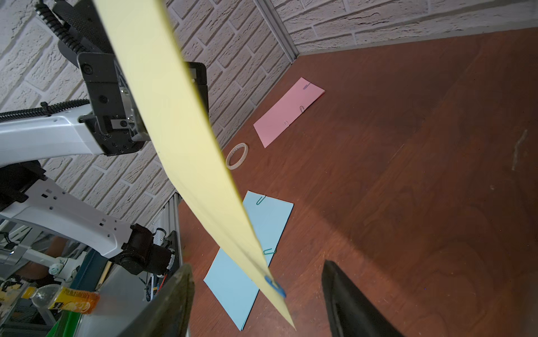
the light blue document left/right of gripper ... Left.
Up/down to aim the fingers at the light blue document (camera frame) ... Down.
